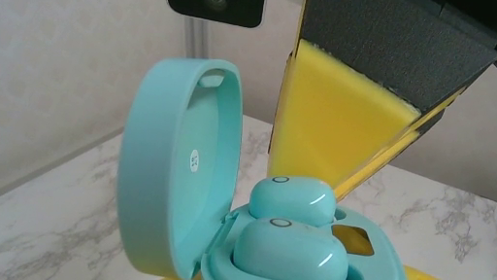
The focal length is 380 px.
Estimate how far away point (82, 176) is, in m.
0.574
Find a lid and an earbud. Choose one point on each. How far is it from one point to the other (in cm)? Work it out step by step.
Lid: at (169, 136), depth ≈ 5.0 cm
Earbud: at (283, 250), depth ≈ 6.3 cm
Difference across the image ≈ 2.3 cm
Depth difference = 6.3 − 5.0 = 1.3 cm
Total distance = √(difference across the image² + depth difference²) = √(2.3² + 1.3²) = 2.6 cm
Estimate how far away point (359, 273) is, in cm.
6.8
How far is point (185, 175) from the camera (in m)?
0.077
